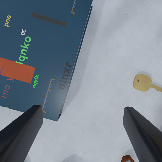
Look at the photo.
the book near (13, 51) to the point at (120, 58) dist - 5 inches
the point at (85, 33) range from camera - 7 inches
the key near (145, 83) depth value - 7 inches
